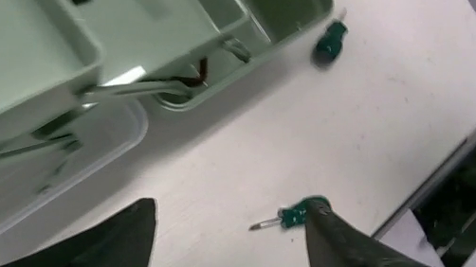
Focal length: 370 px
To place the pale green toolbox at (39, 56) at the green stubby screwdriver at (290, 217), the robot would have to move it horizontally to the right in the image.
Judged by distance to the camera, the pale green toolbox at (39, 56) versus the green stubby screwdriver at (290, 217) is closer.
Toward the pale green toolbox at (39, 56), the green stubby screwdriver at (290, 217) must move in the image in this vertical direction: up.
